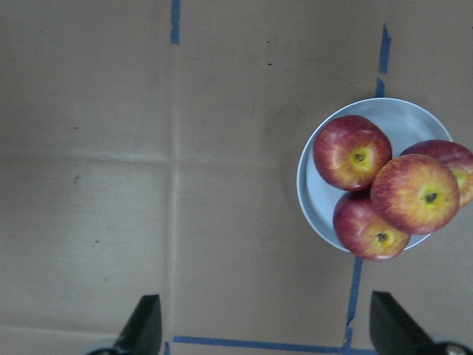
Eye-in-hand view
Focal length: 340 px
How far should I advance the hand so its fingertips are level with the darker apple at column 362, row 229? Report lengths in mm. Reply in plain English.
The approach-axis offset between the TCP and the darker apple at column 362, row 229 is 193 mm.
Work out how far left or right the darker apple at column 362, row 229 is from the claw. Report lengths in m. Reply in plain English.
Measured left/right from the fingertips, the darker apple at column 362, row 229 sits 0.114 m to the right.
